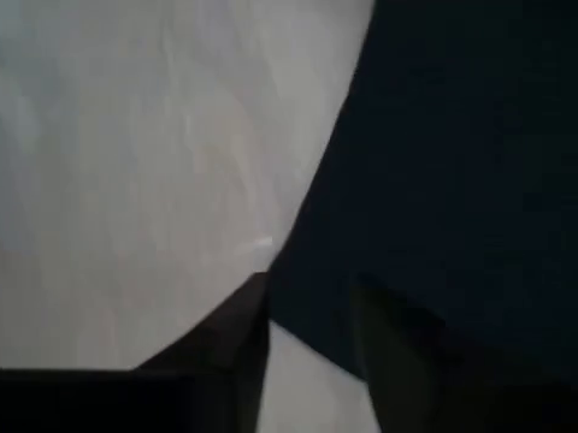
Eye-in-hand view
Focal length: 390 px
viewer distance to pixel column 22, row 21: 26 cm
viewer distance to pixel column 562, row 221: 15 cm
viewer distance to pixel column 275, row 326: 18 cm
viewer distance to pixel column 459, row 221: 16 cm
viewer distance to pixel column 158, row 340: 20 cm
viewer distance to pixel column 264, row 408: 18 cm
